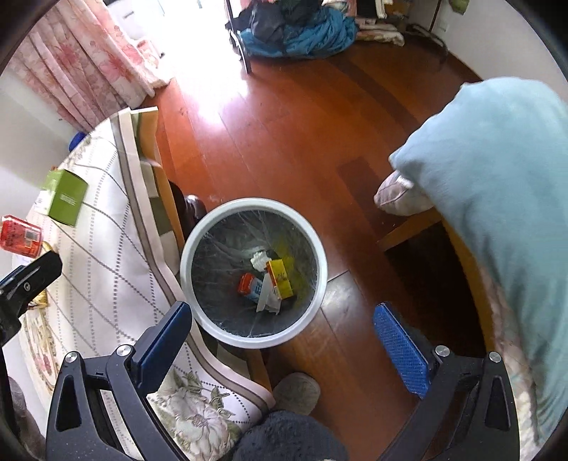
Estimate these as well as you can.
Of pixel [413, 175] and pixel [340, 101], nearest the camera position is pixel [413, 175].
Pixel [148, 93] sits 86.5 centimetres from the camera.
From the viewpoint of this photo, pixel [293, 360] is 54.9 centimetres away.
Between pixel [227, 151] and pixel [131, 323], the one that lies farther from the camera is pixel [227, 151].
